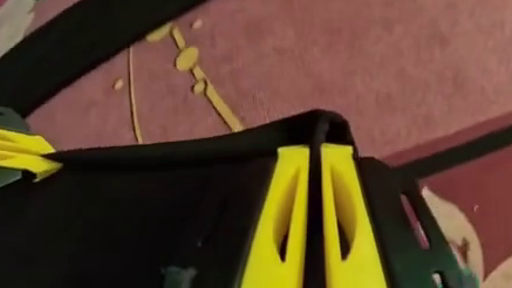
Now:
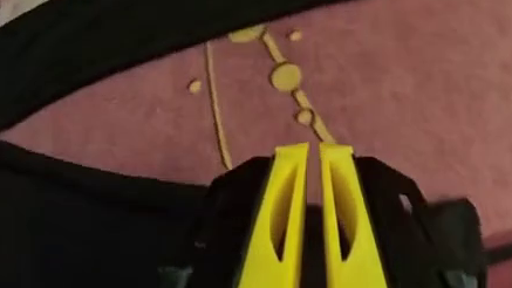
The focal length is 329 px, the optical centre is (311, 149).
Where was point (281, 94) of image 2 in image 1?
[182, 73]
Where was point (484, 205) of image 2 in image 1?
[368, 129]
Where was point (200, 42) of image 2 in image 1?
[124, 48]
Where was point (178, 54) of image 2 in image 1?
[108, 62]
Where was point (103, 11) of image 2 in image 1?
[56, 41]
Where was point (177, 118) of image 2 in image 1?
[105, 111]
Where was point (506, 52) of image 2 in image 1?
out of view
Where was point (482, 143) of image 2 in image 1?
[364, 73]
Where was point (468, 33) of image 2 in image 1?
out of view
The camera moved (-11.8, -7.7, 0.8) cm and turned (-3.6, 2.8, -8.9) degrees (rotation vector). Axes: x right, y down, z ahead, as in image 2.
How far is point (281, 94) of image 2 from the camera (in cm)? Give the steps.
Match in image 1: (182, 73)
Lens distortion: too large to triangulate
Depth by eye ≈ 33.7 cm
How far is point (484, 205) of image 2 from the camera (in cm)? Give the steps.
Match in image 1: (368, 129)
Lens distortion: too large to triangulate
Depth by eye ≈ 27.6 cm
